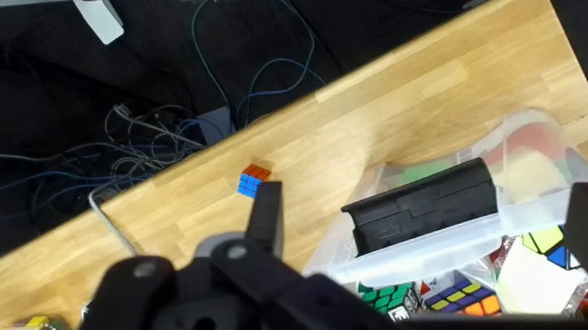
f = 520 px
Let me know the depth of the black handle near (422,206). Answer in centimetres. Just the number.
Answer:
38.4
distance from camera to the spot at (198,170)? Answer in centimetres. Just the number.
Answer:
70.9
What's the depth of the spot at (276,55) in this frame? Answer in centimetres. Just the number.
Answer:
144.3
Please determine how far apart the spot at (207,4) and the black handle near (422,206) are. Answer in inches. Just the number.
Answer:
47.5
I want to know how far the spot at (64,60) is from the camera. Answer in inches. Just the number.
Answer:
63.9
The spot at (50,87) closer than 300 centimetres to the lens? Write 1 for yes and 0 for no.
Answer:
1
